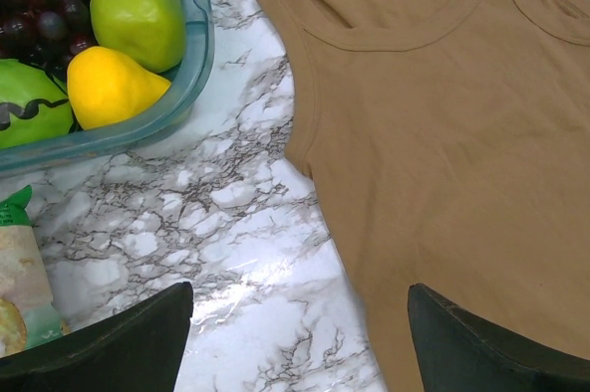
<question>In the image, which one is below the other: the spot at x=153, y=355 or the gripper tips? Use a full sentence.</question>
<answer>The spot at x=153, y=355 appears below the gripper tips in the image.</answer>
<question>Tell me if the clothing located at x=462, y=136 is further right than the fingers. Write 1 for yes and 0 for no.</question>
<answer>1</answer>
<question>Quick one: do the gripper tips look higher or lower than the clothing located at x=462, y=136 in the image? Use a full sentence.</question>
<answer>In the image, the gripper tips appear lower than the clothing located at x=462, y=136.</answer>
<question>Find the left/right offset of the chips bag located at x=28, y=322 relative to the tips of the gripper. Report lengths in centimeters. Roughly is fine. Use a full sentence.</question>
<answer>The TCP must translate sideways to align with the chips bag located at x=28, y=322, by 19 centimeters left.</answer>
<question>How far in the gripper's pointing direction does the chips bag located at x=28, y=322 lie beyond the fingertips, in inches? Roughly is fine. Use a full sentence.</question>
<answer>The remaining forward travel before the fingers are even with the chips bag located at x=28, y=322 is 2 inches.</answer>
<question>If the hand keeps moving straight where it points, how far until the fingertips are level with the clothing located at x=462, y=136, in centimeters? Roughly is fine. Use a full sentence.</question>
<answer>In the gripper's forward direction, the gap from the tips to the clothing located at x=462, y=136 measures 22 centimeters.</answer>
